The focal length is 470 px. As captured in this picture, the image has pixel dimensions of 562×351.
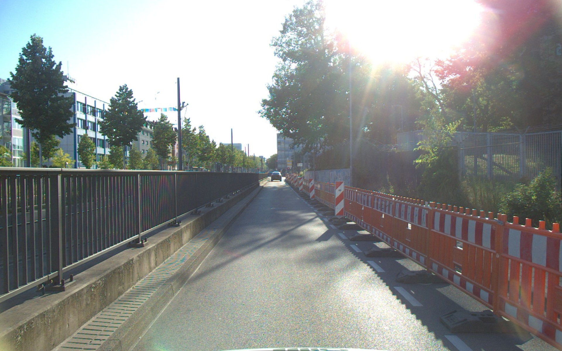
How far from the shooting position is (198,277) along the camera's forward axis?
23.2ft

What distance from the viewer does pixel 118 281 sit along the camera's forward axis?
198 inches

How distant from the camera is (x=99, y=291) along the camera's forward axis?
14.7 ft

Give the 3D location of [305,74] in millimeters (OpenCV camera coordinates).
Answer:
(2135, -10254, 51534)

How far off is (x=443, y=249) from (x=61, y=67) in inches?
635

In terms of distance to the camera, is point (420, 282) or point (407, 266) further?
point (407, 266)

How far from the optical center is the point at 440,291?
20.8 ft

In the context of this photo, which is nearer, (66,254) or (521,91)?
(66,254)

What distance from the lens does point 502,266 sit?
4.91 m

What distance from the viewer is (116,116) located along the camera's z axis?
26.8 m

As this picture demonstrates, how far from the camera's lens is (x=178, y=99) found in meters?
43.6

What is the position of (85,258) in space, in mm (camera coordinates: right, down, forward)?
(-1967, 803, 4643)

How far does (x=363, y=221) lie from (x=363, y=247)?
246cm

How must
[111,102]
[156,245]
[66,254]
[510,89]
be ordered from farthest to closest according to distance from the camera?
[510,89] > [111,102] > [156,245] > [66,254]

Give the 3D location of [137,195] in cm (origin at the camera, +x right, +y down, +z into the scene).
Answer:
(-206, 30, 658)

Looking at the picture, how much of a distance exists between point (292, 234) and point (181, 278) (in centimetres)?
608

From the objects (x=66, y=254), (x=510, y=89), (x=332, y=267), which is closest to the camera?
(x=66, y=254)

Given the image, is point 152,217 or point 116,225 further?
point 152,217

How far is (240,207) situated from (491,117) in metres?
26.8

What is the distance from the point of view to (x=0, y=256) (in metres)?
3.27

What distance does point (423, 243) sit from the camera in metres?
7.42

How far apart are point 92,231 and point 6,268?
151 centimetres

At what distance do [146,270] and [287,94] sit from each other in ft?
190
